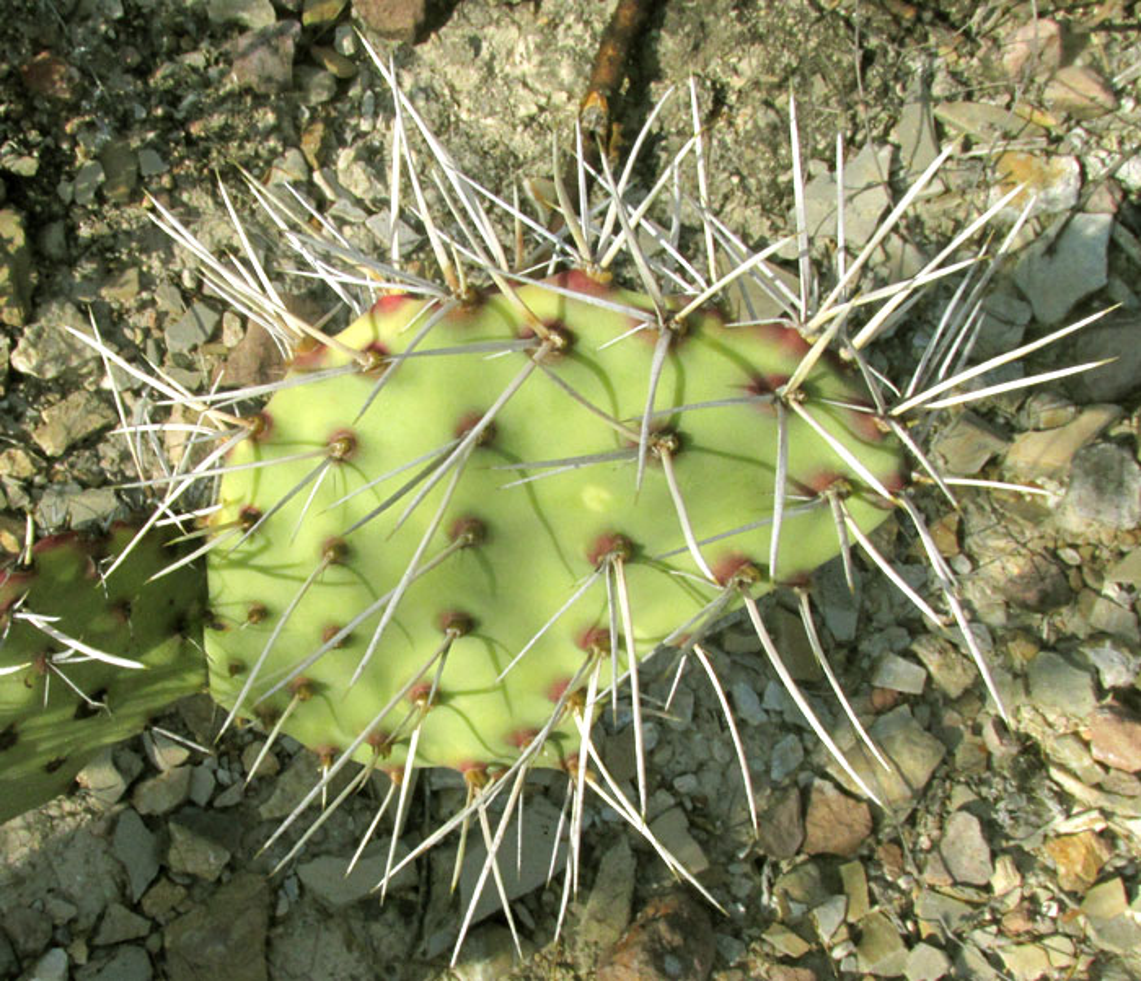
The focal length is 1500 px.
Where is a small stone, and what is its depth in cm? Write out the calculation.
Pixel: (607, 903)
Edges: (587, 962), (625, 836)
Size in the image = √((625 - 587)² + (962 - 836)²) = 132 px
Physical size ≈ 3.0 cm
Depth = focal length × physical size / size in the image = 1500 × 3.0 / 132 = 34.1 cm
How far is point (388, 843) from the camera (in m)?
0.343
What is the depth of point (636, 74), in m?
0.372
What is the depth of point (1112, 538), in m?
0.373
